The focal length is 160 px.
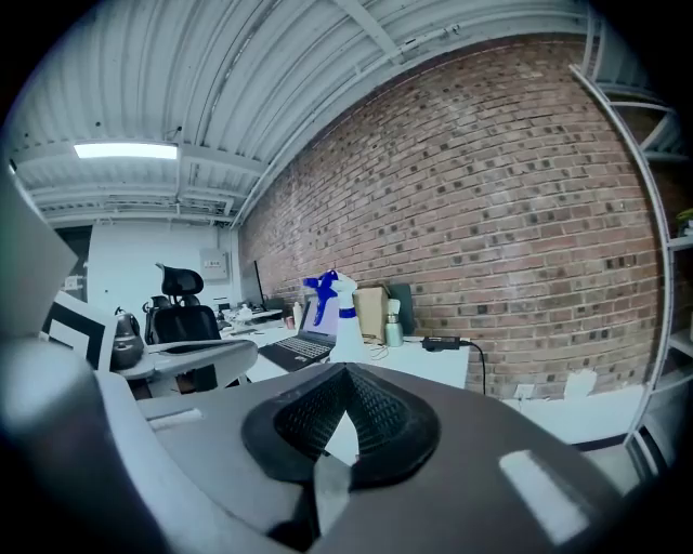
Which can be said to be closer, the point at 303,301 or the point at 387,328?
the point at 387,328

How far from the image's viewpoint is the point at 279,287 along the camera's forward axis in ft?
5.448

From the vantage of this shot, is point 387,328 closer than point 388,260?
Yes

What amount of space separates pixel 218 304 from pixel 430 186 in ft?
10.642

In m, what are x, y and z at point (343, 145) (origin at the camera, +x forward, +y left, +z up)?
(1.007, 0.025, 0.971)

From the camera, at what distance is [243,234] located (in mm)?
2492

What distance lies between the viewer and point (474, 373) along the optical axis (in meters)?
0.585

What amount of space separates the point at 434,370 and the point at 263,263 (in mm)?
2059

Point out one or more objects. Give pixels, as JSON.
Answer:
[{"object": "spray bottle", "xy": [347, 333]}]

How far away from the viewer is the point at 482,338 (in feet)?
1.875

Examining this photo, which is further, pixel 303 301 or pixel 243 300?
pixel 243 300

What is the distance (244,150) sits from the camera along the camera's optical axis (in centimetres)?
143.8

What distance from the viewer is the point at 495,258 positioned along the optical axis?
1.763 feet

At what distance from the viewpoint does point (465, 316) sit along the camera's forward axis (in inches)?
24.58

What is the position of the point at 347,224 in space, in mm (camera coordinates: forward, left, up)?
(1035, 1, 348)

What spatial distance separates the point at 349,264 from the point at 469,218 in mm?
708

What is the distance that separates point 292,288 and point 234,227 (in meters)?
2.272

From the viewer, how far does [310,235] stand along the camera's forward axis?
128.1cm
